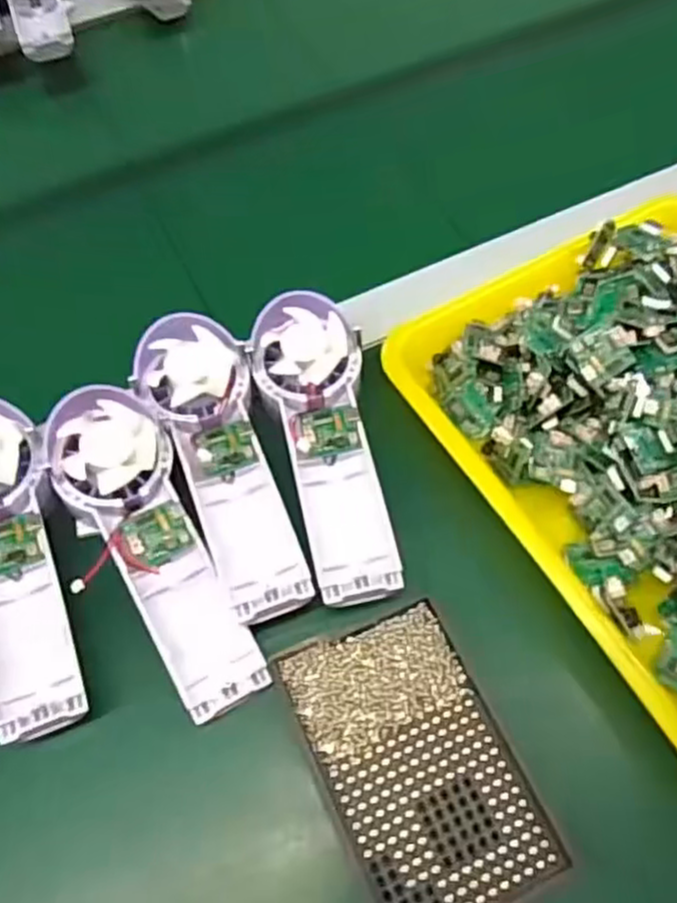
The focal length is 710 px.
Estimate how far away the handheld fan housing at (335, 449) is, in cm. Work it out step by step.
Edges: (293, 291), (351, 606)
Physical span ≈ 17.4 cm
Apparent span = sqrt((351 - 293)^2 + (606 - 291)^2) = 320 px
Depth = focal length * physical span / apparent span = 710 * 17.4 / 320 = 38.6 cm
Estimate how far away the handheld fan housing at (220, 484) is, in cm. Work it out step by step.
Edges: (164, 316), (297, 608)
Physical span ≈ 17.3 cm
Apparent span = sqrt((297 - 164)^2 + (608 - 316)^2) = 321 px
Depth = focal length * physical span / apparent span = 710 * 17.3 / 321 = 38.3 cm
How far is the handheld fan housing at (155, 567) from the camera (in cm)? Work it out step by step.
Edges: (70, 392), (251, 695)
Physical span ≈ 18.2 cm
Apparent span = sqrt((251 - 70)^2 + (695 - 392)^2) = 353 px
Depth = focal length * physical span / apparent span = 710 * 18.2 / 353 = 36.6 cm
